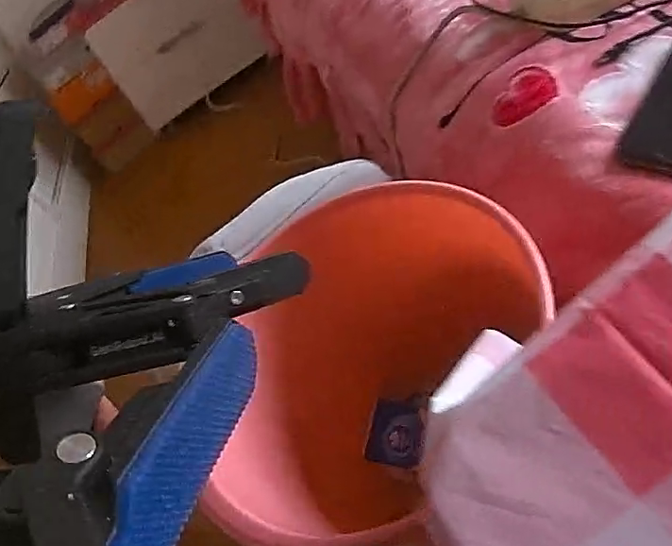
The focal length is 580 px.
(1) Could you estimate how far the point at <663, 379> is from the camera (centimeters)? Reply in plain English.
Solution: The camera is separated from the point at <663, 379> by 14 cm.
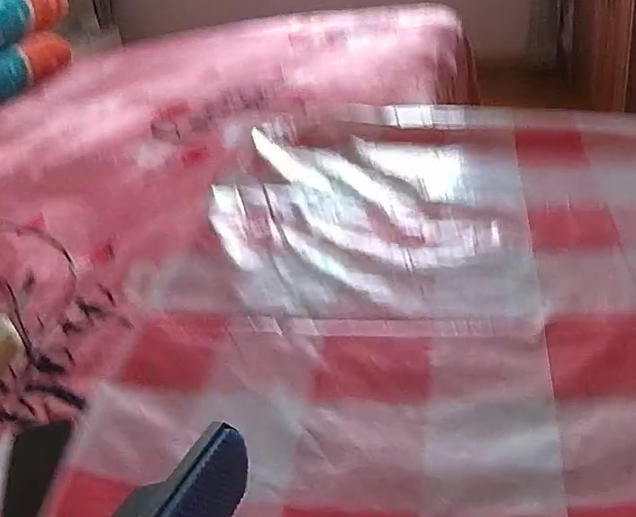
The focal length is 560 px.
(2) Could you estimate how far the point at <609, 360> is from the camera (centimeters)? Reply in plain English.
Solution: The camera is separated from the point at <609, 360> by 23 cm.
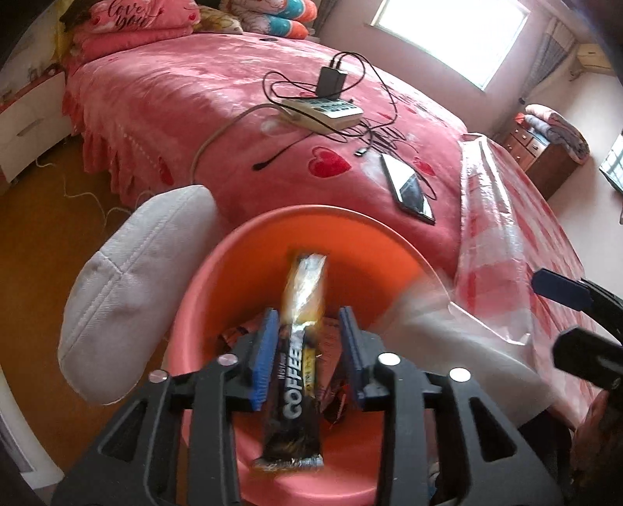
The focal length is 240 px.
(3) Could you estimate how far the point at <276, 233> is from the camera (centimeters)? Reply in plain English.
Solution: The camera is separated from the point at <276, 233> by 18 cm.
